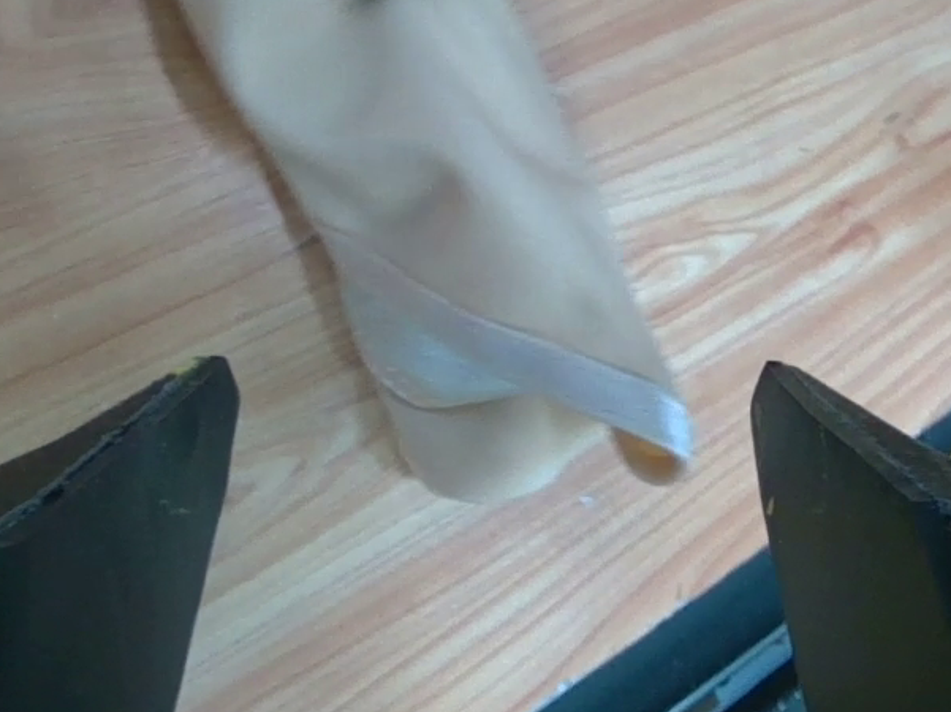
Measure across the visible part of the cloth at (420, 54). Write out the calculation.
True size ≈ 5.0 cm
Edges: (252, 127), (515, 13)
Size in the image = √((515 − 252)² + (127 − 13)²) = 287 px
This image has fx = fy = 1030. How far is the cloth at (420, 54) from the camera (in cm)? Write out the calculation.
Depth = focal length × true size / size in the image = 1030 × 5.0 / 287 = 17.9 cm
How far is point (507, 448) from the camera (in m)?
0.187
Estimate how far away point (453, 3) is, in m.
0.173
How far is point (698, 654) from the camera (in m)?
0.257
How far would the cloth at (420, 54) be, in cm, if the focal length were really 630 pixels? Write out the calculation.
Depth = focal length × true size / size in the image = 630 × 5.0 / 287 = 11.0 cm
